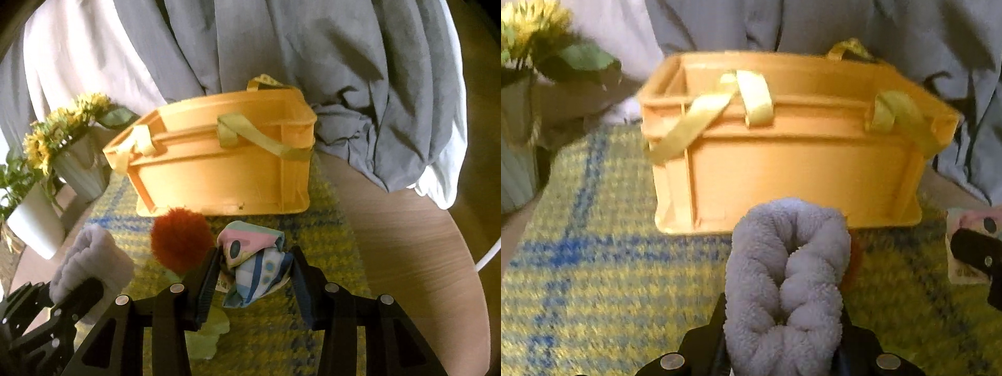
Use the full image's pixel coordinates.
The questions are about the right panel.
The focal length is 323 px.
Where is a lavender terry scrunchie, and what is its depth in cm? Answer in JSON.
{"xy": [786, 299], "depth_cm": 10.2}
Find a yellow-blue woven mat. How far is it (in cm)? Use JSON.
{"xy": [585, 283], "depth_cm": 25.0}
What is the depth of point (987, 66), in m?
0.37
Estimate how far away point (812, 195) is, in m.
0.31
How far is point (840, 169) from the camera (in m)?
0.29
